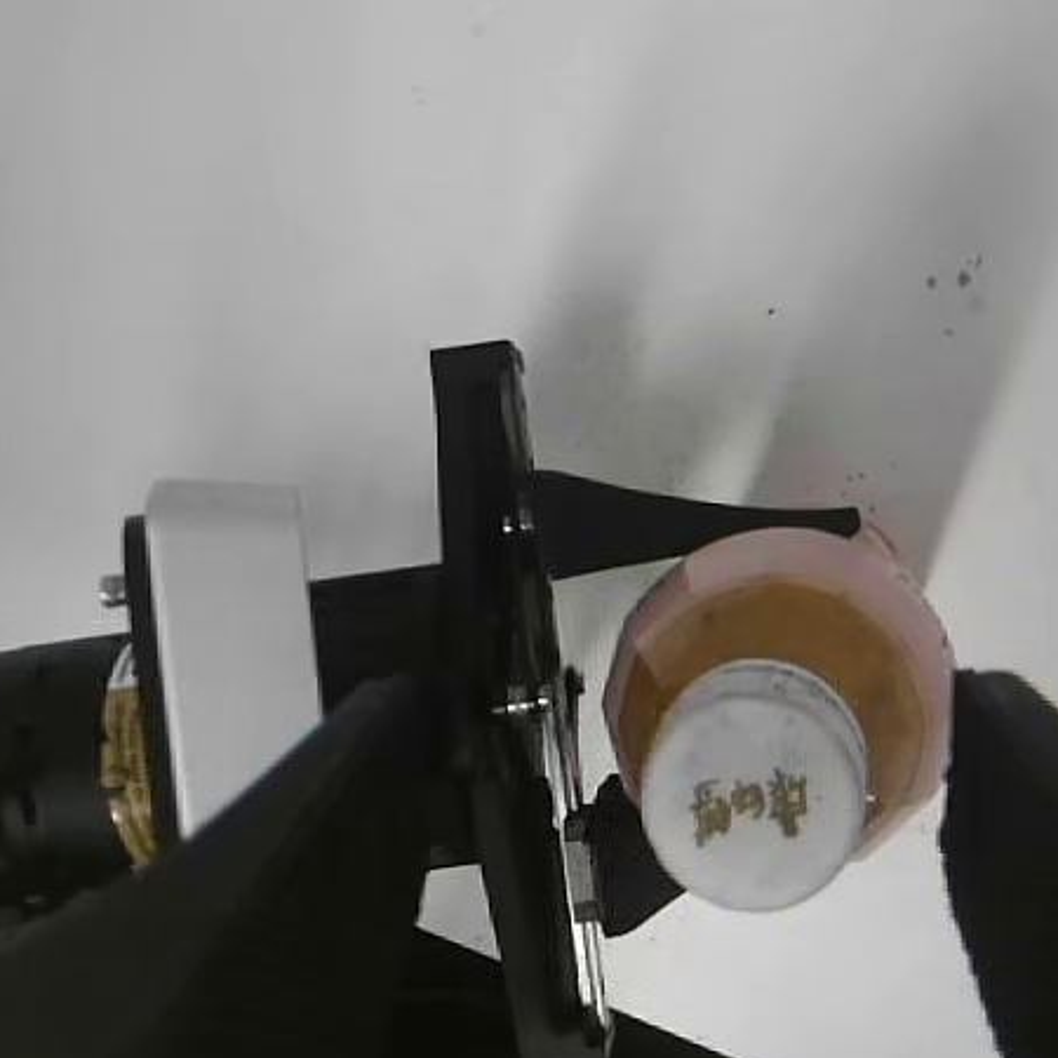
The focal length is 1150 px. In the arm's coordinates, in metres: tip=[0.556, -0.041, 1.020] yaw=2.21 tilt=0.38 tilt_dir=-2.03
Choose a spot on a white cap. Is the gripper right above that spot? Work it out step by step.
White cap: pixel (758, 769)
Spot straight below the gripper: (724, 694)
Gap right in the image: about 0.005 m
Gap up in the image: about -0.009 m
Image right, in the arm's axes = (cos(yaw), sin(yaw)) = (cos(2.21), sin(2.21)) = (-0.597, 0.803)
Image up, in the arm's axes = (-sin(yaw), cos(yaw)) = (-0.803, -0.597)
Move = gap right * image right + gap up * image up = 0.005 * (-0.597, 0.803) + (-0.009) * (-0.803, -0.597) = (0.004, 0.009) m
New position = tip + move = (0.556, -0.041) + (0.004, 0.009) = (0.560, -0.032) m
Length of the move = sqrt(0.004^2 + 0.009^2) = 0.010 m
Lined up (within 0.02 m)? 0.010 < 0.02, so yes
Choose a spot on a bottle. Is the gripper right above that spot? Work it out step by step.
Bottle: pixel (784, 668)
Spot straight below the gripper: (724, 694)
Gap right in the image: about 0.006 m
Gap up in the image: about 0.000 m
Image right, in the arm's axes = (cos(yaw), sin(yaw)) = (cos(2.21), sin(2.21)) = (-0.597, 0.803)
Image up, in the arm's axes = (-sin(yaw), cos(yaw)) = (-0.803, -0.597)
Move = gap right * image right + gap up * image up = 0.006 * (-0.597, 0.803) + 0.000 * (-0.803, -0.597) = (-0.004, 0.005) m
New position = tip + move = (0.556, -0.041) + (-0.004, 0.005) = (0.552, -0.036) m
Length of the move = sqrt((-0.004)^2 + 0.005^2) = 0.006 m
Lined up (within 0.02 m)? 0.006 < 0.02, so yes
